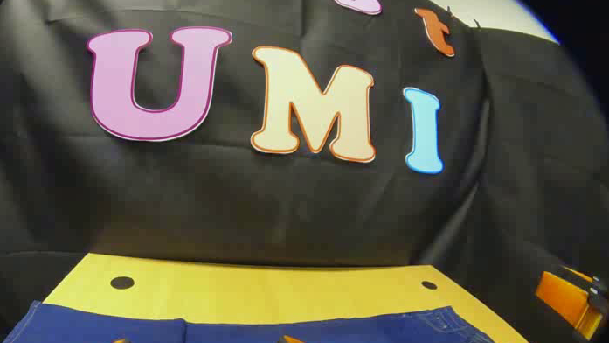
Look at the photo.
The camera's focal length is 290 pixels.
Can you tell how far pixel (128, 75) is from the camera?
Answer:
approx. 0.467 m
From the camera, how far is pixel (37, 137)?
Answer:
approx. 0.398 m
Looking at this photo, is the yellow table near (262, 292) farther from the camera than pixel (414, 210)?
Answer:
no
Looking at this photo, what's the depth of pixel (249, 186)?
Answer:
approx. 0.600 m
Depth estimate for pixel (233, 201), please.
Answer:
approx. 0.592 m
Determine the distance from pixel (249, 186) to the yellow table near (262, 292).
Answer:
approx. 0.261 m
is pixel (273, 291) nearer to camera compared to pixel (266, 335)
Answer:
no
